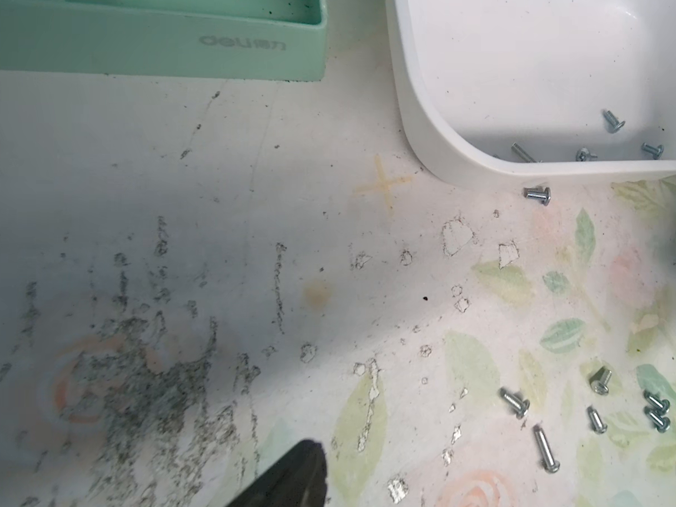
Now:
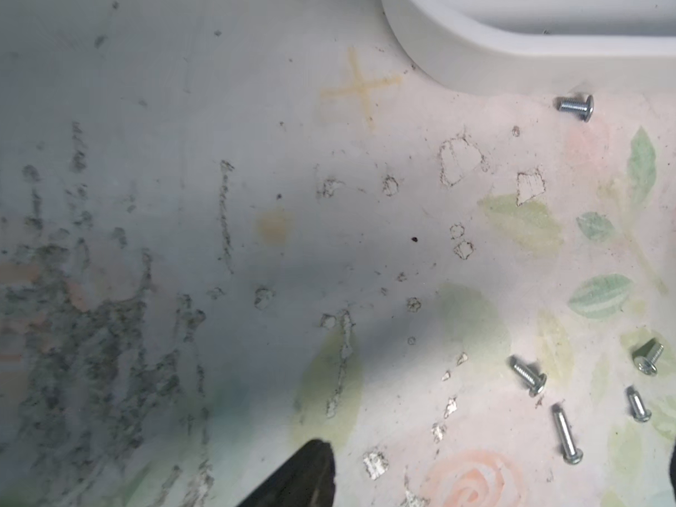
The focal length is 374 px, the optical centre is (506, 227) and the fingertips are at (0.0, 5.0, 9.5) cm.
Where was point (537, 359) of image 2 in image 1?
[520, 389]
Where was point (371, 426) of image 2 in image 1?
[393, 456]
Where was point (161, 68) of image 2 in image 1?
[232, 173]
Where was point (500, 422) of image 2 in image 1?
[494, 444]
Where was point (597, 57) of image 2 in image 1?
[555, 175]
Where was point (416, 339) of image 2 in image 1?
[428, 379]
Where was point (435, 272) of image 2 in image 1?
[441, 324]
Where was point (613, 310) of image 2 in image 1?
[573, 345]
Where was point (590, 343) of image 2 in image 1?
[558, 373]
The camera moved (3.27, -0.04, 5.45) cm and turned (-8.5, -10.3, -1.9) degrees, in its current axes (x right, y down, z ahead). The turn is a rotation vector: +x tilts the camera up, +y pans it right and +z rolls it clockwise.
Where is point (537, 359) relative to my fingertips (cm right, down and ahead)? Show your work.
Same point in image 1: (520, 389)
Lens distortion: small
With the camera's turn undone = (520, 389) rotated by (8.5, 10.3, 1.9) degrees = (582, 331)
Disparity in x = 582 - 537 = 45 px
Pixels from centre = 582 - 506 = 76 px
Depth = (focal length · move right - pixels from centre · move ahead) / disparity = (374 · 3.27 - 76 · 5.45) / 45 = (1222.98 - 414.2) / 45 = 808.78 / 45 = 18.0 cm
Right of the camera ≈ 1.5 cm
Down from the camera ≈ 5.9 cm
From the fingertips = (right, down, depth) - fingertips = (1.5, 5.9, 18.0) - (0.0, 5.0, 9.5) = (1.5, 0.9, 8.5) cm
Would the fingertips close on that exact spot? no
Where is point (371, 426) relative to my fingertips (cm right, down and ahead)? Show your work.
Same point in image 1: (393, 456)
Lens distortion: small
With the camera's turn undone = (393, 456) rotated by (8.5, 10.3, 1.9) degrees = (463, 377)
Disparity in x = 463 - 371 = 92 px
Pixels from centre = 463 - 506 = -43 px
Depth = (focal length · move right - pixels from centre · move ahead) / disparity = (374 · 3.27 - (-43) · 5.45) / 92 = (1222.98 - (-234.35)) / 92 = 1457.33 / 92 = 15.8 cm
Right of the camera ≈ -5.7 cm
Down from the camera ≈ 7.8 cm
From the fingertips = (right, down, depth) - fingertips = (-5.7, 7.8, 15.8) - (0.0, 5.0, 9.5) = (-5.7, 2.8, 6.3) cm
Would the fingertips close on that exact spot? no
